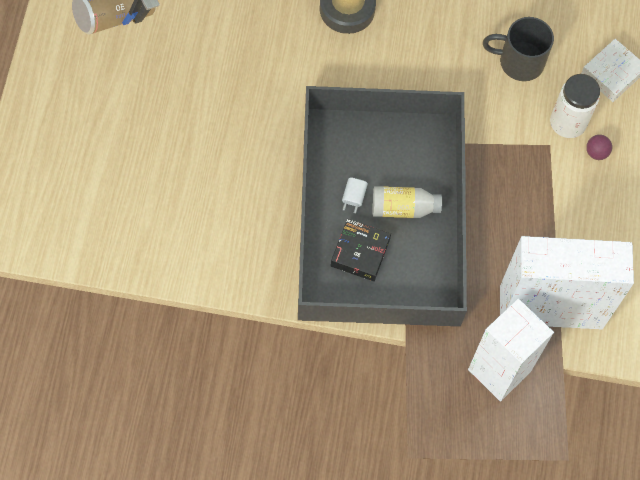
> What's the distance to the mug at [523, 48] from the camera position? I need it in m.
2.5 m
> Checking: how far is the point at [357, 242] from my camera right now? I need it in m.
2.3 m
> Estimate the distance from the camera to the bottle at [404, 202]. I need it in m.
2.3 m
